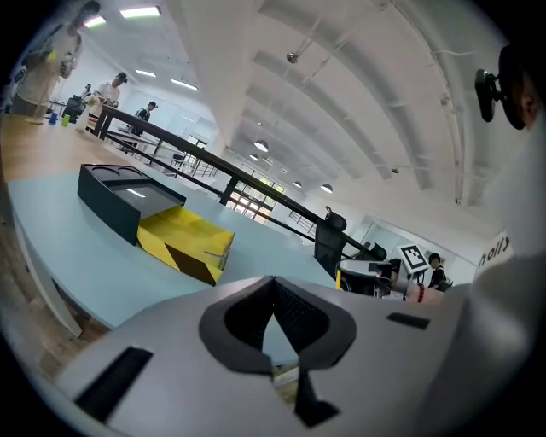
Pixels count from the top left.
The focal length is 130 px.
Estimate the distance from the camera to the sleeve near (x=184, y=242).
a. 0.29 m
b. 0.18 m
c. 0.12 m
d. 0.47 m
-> a
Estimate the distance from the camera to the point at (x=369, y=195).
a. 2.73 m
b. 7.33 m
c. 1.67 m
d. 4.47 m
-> d
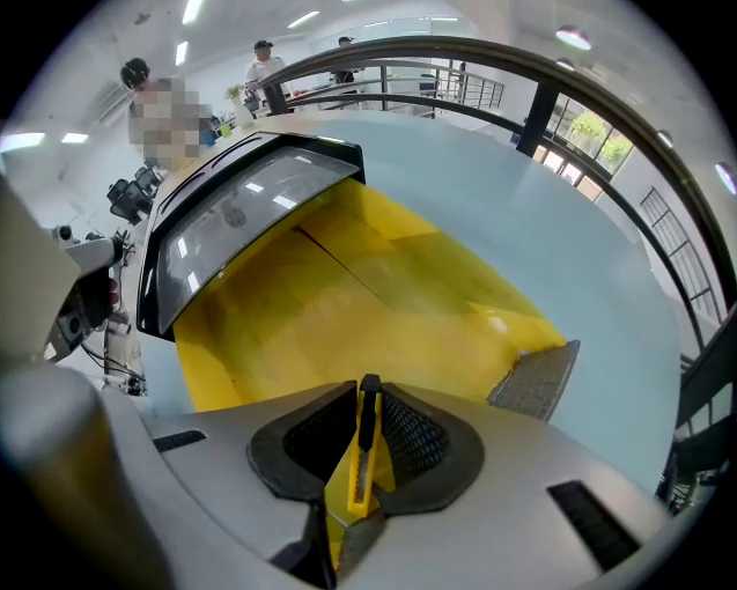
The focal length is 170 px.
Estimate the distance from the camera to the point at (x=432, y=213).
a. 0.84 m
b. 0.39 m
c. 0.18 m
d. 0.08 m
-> c
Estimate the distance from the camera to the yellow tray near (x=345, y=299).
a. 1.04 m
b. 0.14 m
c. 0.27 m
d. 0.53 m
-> b
